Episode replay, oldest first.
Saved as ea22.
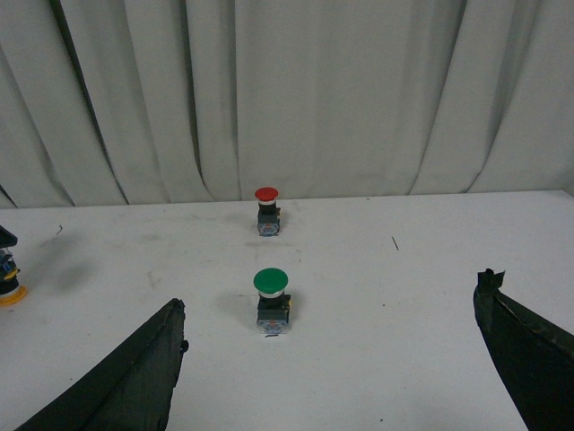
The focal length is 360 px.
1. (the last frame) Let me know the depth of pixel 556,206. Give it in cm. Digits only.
66.1
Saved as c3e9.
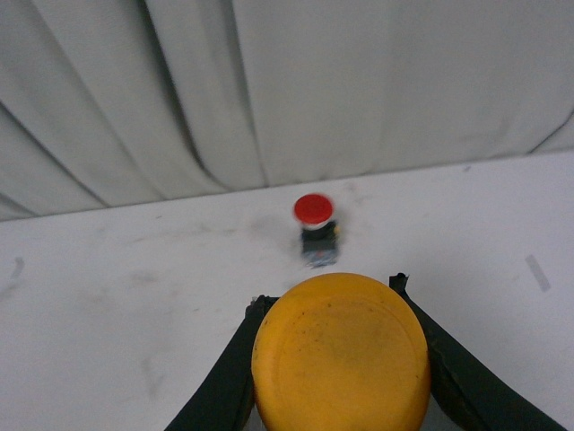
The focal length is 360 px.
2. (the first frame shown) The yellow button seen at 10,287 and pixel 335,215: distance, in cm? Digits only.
50.3
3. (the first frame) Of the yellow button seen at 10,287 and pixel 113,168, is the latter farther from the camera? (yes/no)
Yes.
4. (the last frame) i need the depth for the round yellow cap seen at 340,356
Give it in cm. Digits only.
7.0
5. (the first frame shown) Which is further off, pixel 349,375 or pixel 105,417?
pixel 349,375
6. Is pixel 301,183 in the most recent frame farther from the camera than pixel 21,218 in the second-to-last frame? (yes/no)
No.
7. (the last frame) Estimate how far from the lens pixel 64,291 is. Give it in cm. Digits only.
42.4
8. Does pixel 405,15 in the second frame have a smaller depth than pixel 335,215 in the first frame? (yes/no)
Yes.
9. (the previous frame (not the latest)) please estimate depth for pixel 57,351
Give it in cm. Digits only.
41.2
